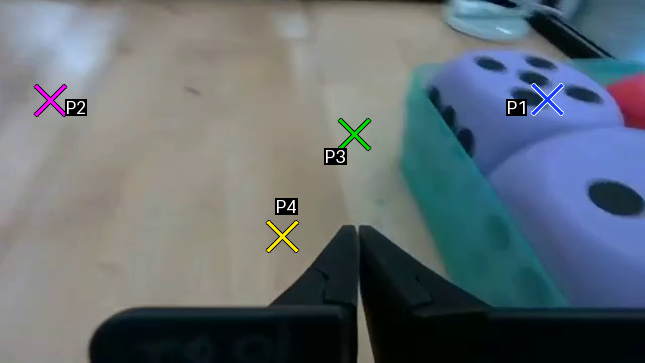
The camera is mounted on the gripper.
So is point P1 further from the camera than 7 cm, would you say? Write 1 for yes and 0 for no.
1

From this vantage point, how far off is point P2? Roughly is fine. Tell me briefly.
The scene depth at point P2 is 29 cm.

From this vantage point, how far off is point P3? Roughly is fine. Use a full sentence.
The distance from the camera to point P3 is 27 cm.

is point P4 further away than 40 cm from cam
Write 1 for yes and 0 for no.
0

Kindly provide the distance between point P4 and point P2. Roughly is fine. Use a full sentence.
A straight line from point P4 to point P2 would be 25 cm long.

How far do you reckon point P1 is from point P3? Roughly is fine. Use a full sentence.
The distance of point P1 from point P3 is about 13 cm.

